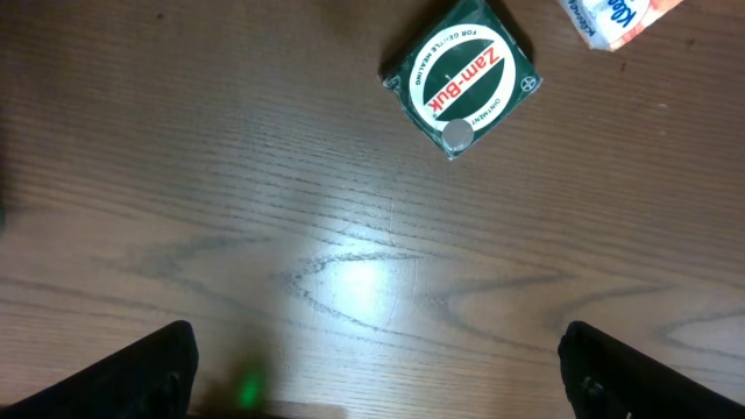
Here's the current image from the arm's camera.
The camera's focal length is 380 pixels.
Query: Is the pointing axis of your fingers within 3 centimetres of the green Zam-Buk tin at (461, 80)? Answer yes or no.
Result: No.
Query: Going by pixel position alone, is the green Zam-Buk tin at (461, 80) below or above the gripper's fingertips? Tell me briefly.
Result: The green Zam-Buk tin at (461, 80) appears above the gripper's fingertips in the image.
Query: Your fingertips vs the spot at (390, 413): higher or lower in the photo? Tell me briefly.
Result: The fingertips are higher in the photo.
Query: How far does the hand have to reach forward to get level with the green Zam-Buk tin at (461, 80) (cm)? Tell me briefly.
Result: Roughly 13.6 centimetres.
